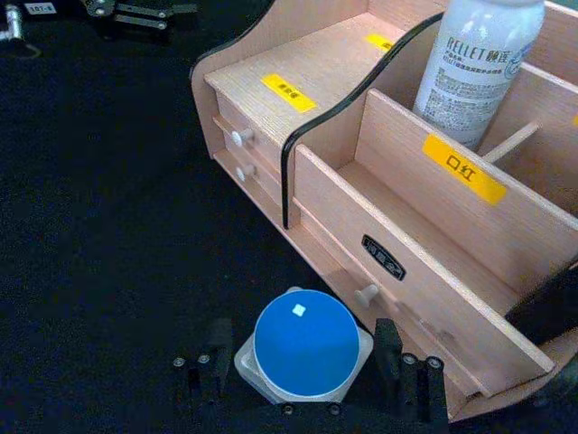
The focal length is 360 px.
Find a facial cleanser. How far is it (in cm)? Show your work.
Position in the image: (478, 62)
Edges: (436, 37), (513, 78)
Size in the image = sqrt((513 - 436)^2 + (78 - 37)^2) = 87 px
Actual size ≈ 4.4 cm
Depth = focal length * actual size / size in the image = 360 * 4.4 / 87 = 18.2 cm
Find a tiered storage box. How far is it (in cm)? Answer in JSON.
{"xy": [433, 245], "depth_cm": 22.1}
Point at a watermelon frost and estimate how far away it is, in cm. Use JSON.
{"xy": [305, 342], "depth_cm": 17.7}
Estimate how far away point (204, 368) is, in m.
0.133
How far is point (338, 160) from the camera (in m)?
0.251
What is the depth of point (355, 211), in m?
0.191
